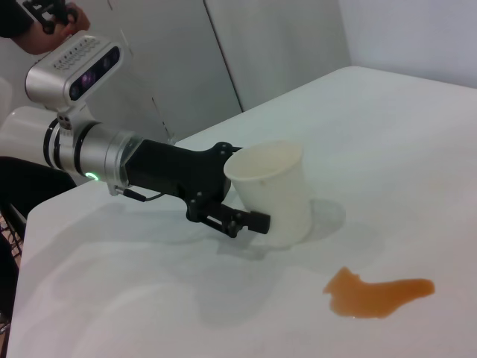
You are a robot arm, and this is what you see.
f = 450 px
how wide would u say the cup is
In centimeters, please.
6

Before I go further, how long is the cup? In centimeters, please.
10

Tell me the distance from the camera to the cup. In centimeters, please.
42

